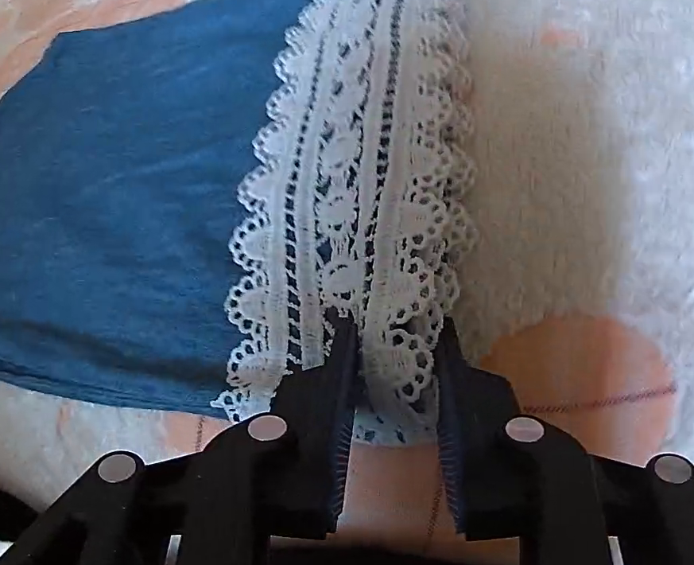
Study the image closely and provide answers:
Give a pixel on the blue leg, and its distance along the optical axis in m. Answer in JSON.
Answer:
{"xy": [112, 191], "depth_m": 0.192}

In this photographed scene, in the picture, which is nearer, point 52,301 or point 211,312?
point 211,312

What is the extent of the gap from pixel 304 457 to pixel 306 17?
6.99 inches

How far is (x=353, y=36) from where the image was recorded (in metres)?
0.17

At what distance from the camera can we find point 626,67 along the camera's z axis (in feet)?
0.48

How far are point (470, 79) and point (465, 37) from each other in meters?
0.03

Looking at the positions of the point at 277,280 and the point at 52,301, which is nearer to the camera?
the point at 277,280

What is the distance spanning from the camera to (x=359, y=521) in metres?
0.13

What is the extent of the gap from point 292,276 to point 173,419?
0.210 feet

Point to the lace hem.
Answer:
[358, 111]

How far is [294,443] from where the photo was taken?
80mm

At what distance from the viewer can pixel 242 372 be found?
0.450ft

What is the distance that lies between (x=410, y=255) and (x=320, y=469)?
0.07 m

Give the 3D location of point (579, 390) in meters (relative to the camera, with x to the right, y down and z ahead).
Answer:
(0.059, 0.029, 0.114)

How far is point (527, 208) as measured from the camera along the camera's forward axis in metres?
0.13

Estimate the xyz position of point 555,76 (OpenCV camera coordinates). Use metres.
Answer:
(0.075, -0.073, 0.154)

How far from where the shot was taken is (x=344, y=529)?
127 mm

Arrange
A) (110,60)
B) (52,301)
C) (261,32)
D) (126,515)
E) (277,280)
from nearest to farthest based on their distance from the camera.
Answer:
(126,515) < (277,280) < (52,301) < (261,32) < (110,60)

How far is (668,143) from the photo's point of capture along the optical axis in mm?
129
